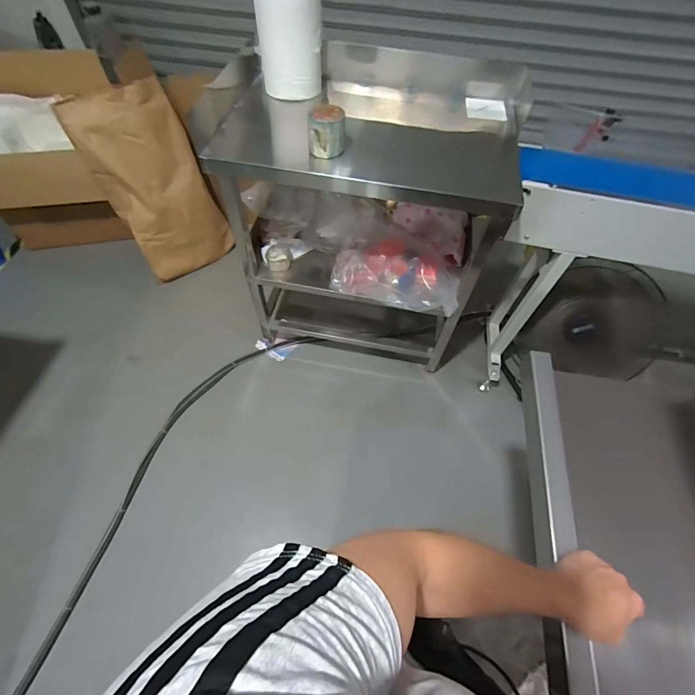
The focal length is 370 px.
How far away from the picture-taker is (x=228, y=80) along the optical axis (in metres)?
1.022

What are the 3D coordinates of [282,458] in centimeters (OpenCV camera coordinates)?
(-25.9, 44.6, 148.0)

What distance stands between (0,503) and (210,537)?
2.257 ft

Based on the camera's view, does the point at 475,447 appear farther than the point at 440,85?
Yes

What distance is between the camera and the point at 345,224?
1.332m

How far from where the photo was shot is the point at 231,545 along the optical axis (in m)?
1.344

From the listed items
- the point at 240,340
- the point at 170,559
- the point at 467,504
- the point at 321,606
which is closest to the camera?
the point at 321,606

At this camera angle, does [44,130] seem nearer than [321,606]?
No

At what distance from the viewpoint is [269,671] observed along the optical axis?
0.442 ft

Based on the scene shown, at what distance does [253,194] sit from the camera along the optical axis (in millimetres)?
1321

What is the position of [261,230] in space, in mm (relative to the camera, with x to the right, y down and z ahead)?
(-311, -427, 1344)

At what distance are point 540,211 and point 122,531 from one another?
161.9 centimetres

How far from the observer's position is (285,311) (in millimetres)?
1760

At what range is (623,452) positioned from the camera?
0.810 meters

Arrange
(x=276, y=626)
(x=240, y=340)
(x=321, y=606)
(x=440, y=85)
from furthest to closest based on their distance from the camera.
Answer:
(x=240, y=340)
(x=440, y=85)
(x=321, y=606)
(x=276, y=626)

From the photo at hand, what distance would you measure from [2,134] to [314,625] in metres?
2.212

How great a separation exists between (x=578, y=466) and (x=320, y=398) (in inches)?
37.57

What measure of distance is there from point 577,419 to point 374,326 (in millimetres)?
1017

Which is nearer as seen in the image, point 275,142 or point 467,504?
point 275,142

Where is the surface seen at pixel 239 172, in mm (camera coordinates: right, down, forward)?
(-370, -599, 1269)

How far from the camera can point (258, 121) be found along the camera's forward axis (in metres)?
1.185

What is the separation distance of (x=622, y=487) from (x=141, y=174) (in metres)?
1.913

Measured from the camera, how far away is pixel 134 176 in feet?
5.045
